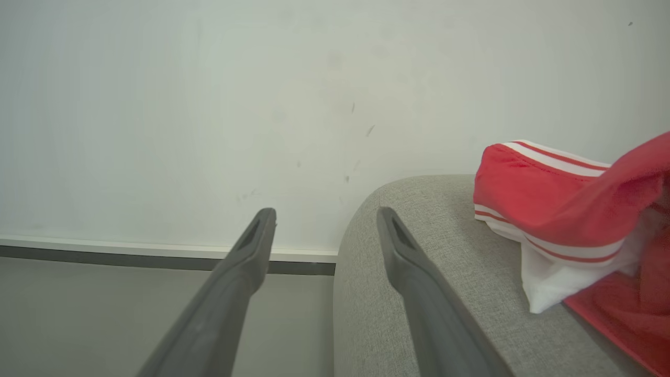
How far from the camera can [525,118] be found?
0.415m

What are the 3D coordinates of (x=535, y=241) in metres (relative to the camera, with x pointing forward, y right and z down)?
(0.147, 0.118, 0.019)

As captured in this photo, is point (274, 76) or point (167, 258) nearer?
point (274, 76)

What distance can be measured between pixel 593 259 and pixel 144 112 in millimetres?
565

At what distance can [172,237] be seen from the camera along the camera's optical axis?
21.24 inches

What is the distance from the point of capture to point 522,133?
16.82 inches

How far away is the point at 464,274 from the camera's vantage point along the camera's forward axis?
17.6 centimetres

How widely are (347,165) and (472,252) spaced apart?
11.86 inches

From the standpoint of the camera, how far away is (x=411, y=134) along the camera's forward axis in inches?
16.94

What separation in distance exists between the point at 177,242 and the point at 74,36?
388 mm

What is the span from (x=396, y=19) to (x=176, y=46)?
323 mm

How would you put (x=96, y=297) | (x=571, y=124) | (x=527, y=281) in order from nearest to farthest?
(x=527, y=281) < (x=571, y=124) < (x=96, y=297)

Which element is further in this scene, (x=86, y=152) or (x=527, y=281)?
(x=86, y=152)

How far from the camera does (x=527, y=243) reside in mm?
162

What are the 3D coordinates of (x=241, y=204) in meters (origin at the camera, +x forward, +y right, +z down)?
(0.499, -0.184, -0.010)

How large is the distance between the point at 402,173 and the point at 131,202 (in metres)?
0.533

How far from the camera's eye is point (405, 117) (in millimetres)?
415

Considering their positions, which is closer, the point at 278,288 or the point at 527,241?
the point at 527,241

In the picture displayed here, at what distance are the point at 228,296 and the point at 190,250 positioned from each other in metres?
0.551

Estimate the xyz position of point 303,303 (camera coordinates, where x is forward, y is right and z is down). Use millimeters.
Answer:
(538, -68, 200)

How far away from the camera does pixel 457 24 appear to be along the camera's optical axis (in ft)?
1.148

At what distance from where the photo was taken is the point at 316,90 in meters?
0.396

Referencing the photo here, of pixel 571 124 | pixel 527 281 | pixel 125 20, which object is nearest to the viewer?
pixel 527 281
